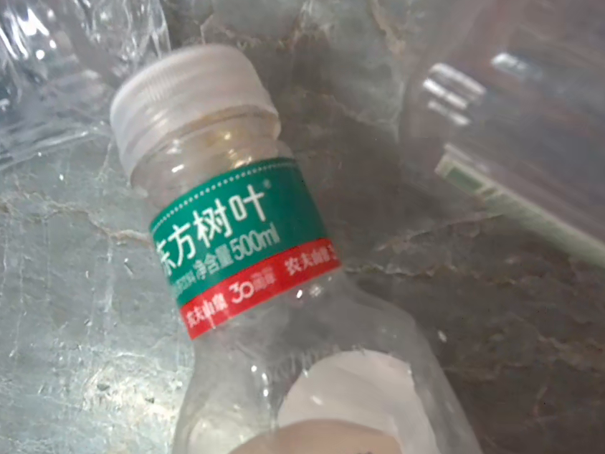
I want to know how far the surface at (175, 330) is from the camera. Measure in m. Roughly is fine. 0.16 m
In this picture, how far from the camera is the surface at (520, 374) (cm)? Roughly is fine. 14 cm
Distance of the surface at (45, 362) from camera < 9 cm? no
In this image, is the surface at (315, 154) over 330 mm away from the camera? no
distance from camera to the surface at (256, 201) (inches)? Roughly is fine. 4 in
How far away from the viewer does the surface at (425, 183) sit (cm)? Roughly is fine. 14 cm
